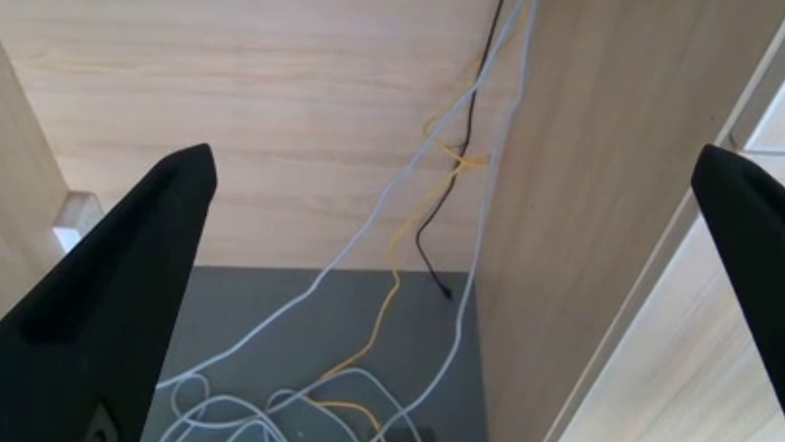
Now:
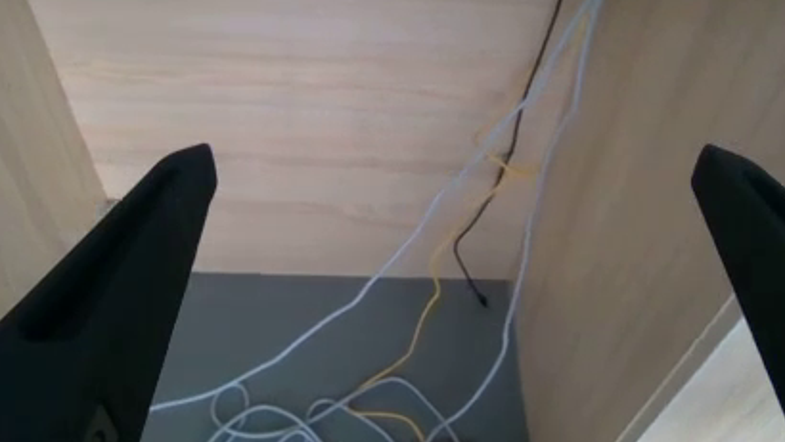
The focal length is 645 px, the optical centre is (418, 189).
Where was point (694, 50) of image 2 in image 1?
[616, 36]
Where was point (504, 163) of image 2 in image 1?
[458, 154]
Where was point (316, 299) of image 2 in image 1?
[273, 291]
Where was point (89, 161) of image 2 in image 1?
[48, 154]
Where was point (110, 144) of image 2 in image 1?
[68, 136]
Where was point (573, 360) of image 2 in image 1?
[521, 349]
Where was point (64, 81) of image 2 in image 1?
[17, 71]
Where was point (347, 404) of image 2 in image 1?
[307, 394]
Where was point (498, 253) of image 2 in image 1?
[458, 245]
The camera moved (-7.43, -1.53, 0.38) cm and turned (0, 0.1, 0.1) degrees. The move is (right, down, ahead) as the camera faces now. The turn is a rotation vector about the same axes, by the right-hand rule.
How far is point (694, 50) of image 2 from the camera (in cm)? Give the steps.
In image 1: (616, 36)
Lens distortion: small
Corrected for the turn = (616, 36) rotated by (0, -0.1, -0.1) degrees = (615, 36)
Disparity in x = 615 − 694 = -79 px
Pixels from centre = 615 − 418 = 197 px
Depth = (focal length × move right − pixels from centre × move ahead) ÷ disparity = (645 × (-7.43) − 197 × 0.38) ÷ (-79) = (-4792.35 − 74.86) ÷ (-79) = -4867.21 ÷ (-79) = 61.6 cm
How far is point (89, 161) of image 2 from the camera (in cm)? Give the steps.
In image 1: (48, 154)
Lens distortion: small
Corrected for the turn = (48, 154) rotated by (0, -0.1, -0.1) degrees = (46, 155)
Disparity in x = 46 − 89 = -43 px
Pixels from centre = 46 − 418 = -372 px
Depth = (focal length × move right − pixels from centre × move ahead) ÷ disparity = (645 × (-7.43) − (-372) × 0.38) ÷ (-43) = (-4792.35 − (-141.36)) ÷ (-43) = -4650.99 ÷ (-43) = 108.2 cm
